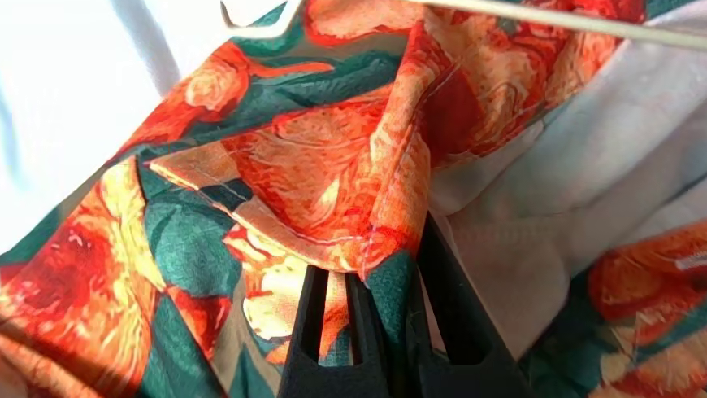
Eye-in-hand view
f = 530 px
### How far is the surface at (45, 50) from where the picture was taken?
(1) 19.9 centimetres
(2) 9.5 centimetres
1

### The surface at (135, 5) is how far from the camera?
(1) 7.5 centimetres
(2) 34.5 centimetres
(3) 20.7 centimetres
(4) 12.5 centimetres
3

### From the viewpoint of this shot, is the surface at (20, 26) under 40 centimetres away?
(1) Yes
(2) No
1

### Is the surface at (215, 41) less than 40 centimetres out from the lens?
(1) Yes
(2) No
1

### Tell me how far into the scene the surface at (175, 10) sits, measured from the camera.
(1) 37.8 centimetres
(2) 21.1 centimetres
2

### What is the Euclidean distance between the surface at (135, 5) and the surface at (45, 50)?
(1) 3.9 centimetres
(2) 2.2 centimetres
1

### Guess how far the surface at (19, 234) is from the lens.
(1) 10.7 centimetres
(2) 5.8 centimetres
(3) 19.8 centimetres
3

